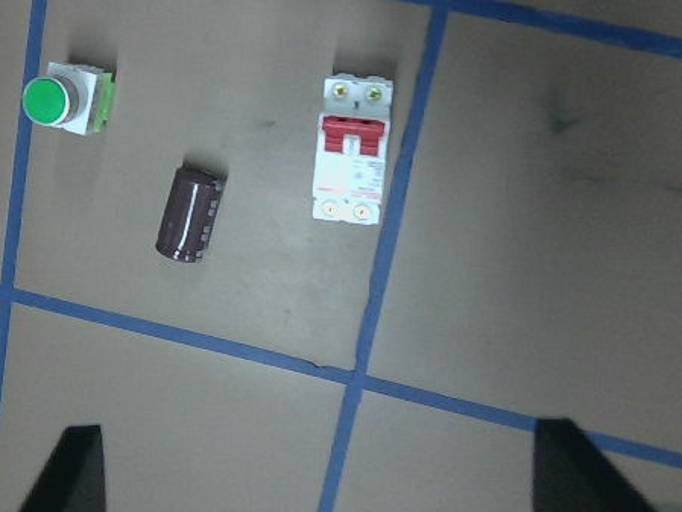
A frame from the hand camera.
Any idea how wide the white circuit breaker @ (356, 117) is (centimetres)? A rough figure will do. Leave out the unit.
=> 4
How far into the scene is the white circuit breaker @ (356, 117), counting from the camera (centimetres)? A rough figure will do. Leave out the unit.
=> 39
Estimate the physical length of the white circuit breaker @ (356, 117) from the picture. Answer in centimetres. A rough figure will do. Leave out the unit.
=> 8
